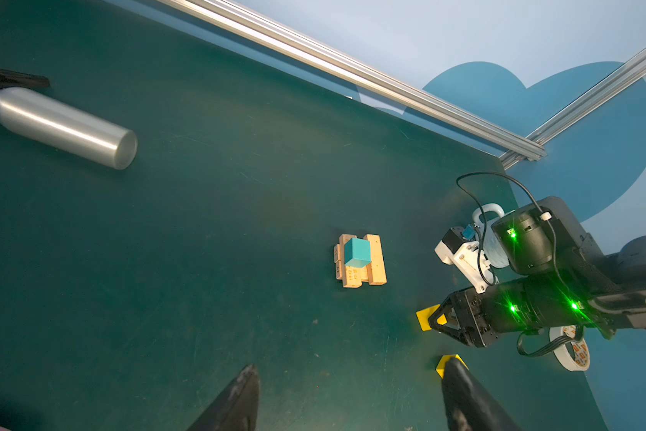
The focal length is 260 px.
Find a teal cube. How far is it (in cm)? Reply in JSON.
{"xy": [357, 250], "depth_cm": 36.2}
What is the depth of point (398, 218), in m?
0.508
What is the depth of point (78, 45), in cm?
35.7
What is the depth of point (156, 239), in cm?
30.6
